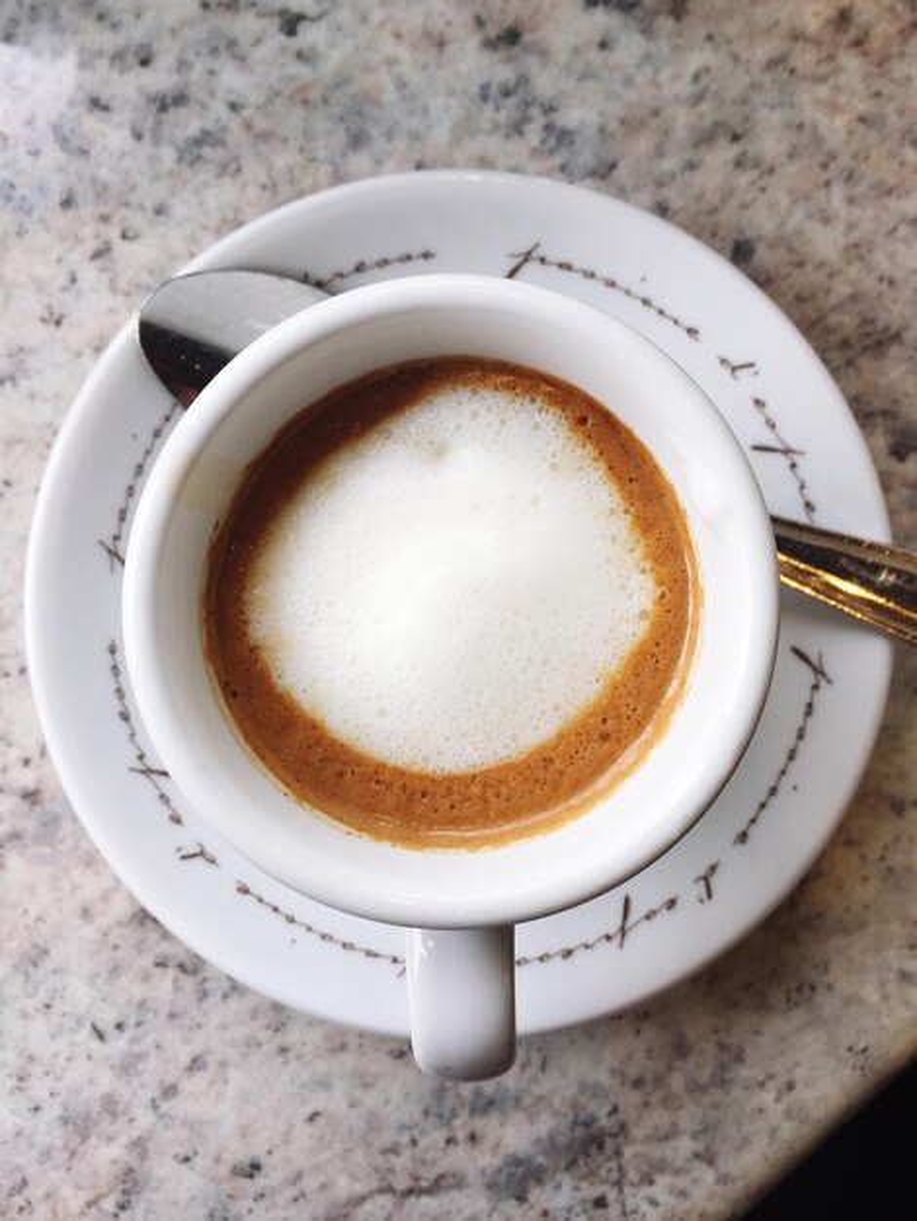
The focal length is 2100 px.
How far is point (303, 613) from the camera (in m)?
0.263
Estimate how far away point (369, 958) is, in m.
0.282
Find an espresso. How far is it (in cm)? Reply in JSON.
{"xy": [453, 603], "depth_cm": 25.8}
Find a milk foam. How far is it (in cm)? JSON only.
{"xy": [453, 584], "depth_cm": 25.8}
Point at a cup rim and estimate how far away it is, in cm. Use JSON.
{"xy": [153, 556], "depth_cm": 24.7}
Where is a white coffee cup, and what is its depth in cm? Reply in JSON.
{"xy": [504, 872], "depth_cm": 25.1}
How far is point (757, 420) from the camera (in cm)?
27.7
